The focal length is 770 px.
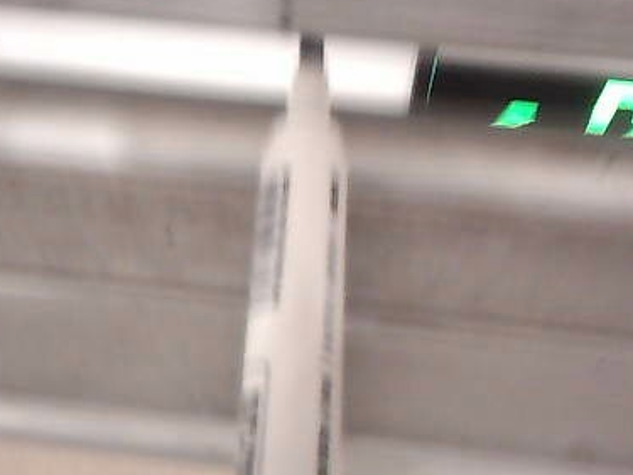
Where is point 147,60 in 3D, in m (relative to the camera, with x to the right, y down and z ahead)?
(-0.032, -0.033, 0.146)

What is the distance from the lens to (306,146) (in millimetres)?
128

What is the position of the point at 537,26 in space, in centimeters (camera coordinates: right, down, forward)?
(3.6, -3.4, 12.6)

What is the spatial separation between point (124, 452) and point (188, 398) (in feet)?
0.046

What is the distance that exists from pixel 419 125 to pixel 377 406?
0.175ft

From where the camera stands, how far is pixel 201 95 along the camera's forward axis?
15.0cm

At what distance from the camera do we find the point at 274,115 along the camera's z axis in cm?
14.9

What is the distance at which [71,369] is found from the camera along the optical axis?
13.1 centimetres

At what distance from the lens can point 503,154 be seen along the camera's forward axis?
14.5cm

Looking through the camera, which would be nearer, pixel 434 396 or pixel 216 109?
pixel 434 396

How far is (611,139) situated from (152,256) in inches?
3.46

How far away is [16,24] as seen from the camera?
14.2cm

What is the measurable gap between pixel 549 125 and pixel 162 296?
0.256ft

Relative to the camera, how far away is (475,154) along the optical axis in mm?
145

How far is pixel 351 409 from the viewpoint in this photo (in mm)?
127

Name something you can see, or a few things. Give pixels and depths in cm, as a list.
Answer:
- tray (12, 34): 14.5 cm
- marker (291, 376): 10.7 cm
